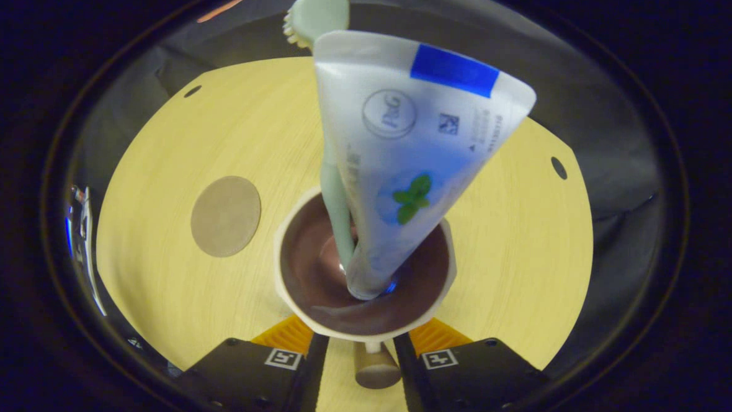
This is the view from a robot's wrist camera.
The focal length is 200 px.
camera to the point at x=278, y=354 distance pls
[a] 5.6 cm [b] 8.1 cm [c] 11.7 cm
a
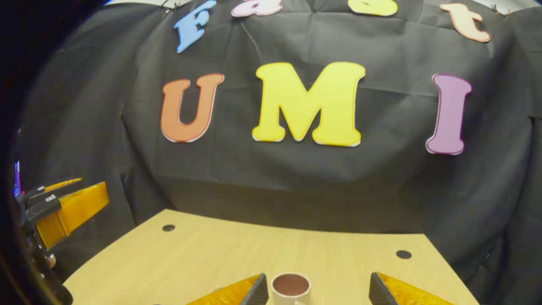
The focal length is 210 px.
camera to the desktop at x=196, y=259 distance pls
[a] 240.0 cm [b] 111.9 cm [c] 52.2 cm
c
